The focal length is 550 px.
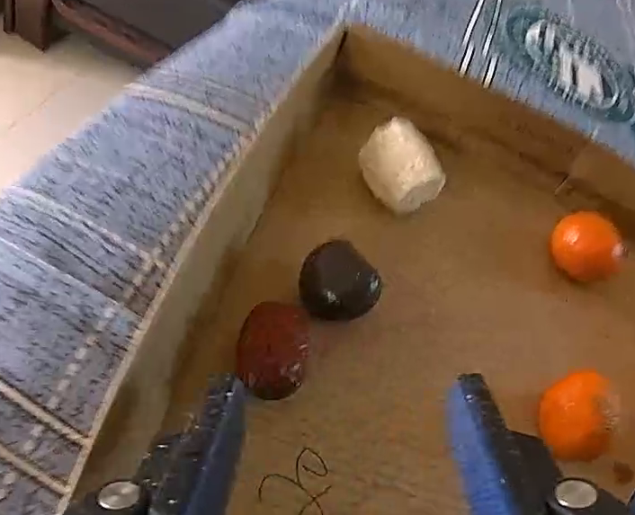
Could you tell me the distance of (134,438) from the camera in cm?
13.0

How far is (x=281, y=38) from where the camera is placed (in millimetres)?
261

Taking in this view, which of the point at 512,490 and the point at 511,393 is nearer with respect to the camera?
the point at 512,490

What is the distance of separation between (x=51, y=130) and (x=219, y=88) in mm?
1062

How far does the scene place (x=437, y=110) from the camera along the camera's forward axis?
246 mm

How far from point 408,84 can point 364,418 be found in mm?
150

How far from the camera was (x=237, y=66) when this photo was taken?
24.1cm

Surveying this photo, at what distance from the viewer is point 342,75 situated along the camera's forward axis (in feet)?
0.796

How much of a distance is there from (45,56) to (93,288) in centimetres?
133.8

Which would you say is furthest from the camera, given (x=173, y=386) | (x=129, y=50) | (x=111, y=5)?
(x=129, y=50)

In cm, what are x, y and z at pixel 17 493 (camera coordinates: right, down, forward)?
(-8.2, 6.4, 12.5)

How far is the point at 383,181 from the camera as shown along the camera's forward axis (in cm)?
21.0

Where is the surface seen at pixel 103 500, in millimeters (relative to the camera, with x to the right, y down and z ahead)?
(-34, 38, 76)

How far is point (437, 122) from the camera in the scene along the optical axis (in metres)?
0.250

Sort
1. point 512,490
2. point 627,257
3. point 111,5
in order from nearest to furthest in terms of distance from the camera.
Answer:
point 512,490 → point 627,257 → point 111,5

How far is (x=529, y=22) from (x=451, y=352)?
308mm

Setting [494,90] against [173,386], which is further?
[494,90]

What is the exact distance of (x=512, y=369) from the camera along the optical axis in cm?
19.5

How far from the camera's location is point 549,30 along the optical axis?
0.383 meters

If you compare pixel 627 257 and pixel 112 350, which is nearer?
pixel 112 350

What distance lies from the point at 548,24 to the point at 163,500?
0.437 metres

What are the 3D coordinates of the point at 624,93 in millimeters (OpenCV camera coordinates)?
(237, -127, 369)

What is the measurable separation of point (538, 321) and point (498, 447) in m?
0.135
